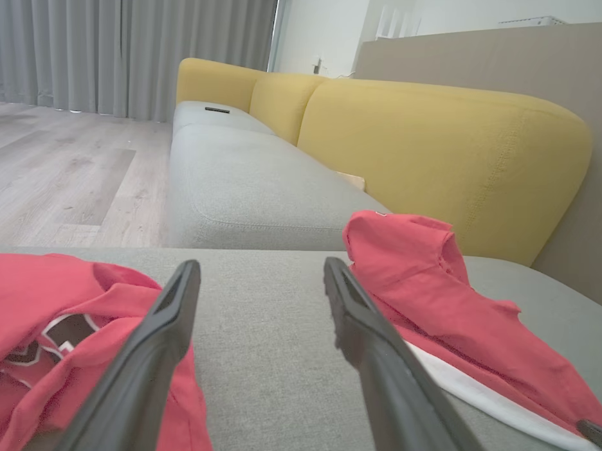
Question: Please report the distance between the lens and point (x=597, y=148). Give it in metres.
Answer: 0.801 metres

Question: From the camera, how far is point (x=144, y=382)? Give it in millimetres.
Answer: 59 millimetres

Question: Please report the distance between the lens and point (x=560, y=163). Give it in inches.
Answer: 29.0 inches

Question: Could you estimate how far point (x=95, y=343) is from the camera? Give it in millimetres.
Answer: 138 millimetres

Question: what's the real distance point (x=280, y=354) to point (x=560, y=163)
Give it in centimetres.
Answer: 78.5 centimetres

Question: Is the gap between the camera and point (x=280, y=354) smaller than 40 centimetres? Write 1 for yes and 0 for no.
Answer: 1

